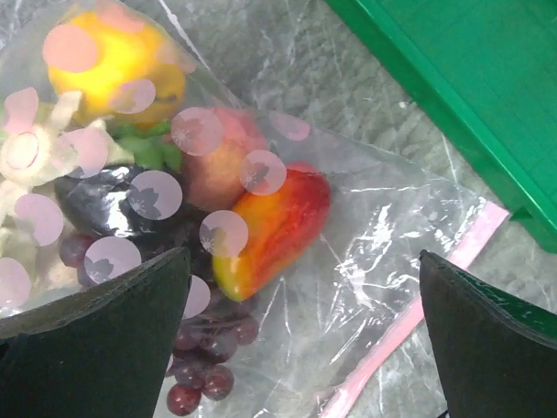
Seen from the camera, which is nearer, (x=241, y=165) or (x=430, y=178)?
(x=241, y=165)

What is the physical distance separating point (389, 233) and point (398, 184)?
4.0 cm

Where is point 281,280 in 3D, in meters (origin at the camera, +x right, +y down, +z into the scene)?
(0.003, 0.056, 0.310)

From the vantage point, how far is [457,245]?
266 mm

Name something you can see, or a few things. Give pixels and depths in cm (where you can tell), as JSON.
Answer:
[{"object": "small dark round fruit", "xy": [74, 249], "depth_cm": 21.7}, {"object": "red-orange oblong fruit", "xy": [276, 223], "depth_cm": 23.6}, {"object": "clear zip-top bag", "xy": [372, 255]}, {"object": "yellow lemon", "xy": [115, 58], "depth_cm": 22.7}, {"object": "pink zipper", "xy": [409, 324], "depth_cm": 29.0}]

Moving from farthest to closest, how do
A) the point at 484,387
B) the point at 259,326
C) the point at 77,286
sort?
the point at 259,326 → the point at 77,286 → the point at 484,387

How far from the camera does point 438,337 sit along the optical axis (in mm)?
120

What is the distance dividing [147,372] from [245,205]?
12.5 cm

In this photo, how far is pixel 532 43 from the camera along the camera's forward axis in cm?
32.1

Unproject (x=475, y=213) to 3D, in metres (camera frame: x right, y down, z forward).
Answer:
(0.134, 0.003, 0.257)

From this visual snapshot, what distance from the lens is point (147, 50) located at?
23.4 cm

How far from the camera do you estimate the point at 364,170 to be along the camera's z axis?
0.314 meters

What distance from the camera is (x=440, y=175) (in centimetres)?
31.4

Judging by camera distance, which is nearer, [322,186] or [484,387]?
[484,387]

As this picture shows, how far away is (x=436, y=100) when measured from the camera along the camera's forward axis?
0.276m

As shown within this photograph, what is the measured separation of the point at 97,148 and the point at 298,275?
0.167 meters

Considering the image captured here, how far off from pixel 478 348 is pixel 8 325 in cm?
10.3

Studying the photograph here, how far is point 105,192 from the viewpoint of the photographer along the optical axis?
0.215 meters
